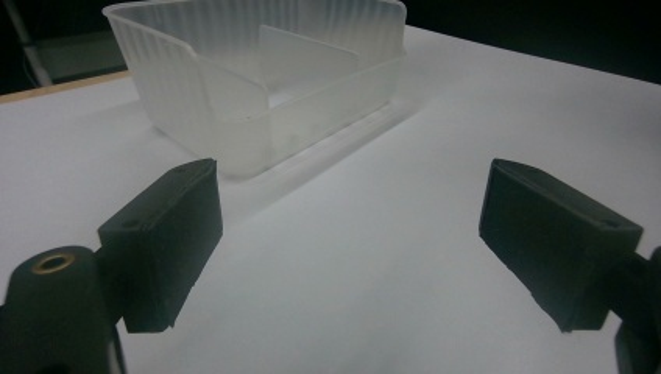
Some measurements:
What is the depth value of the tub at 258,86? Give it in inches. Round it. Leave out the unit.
10
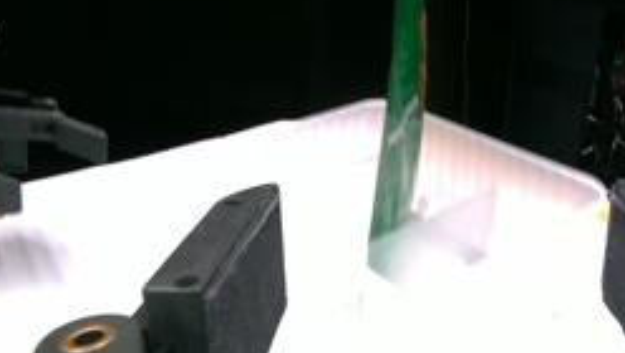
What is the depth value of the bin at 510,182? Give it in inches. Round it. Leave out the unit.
15
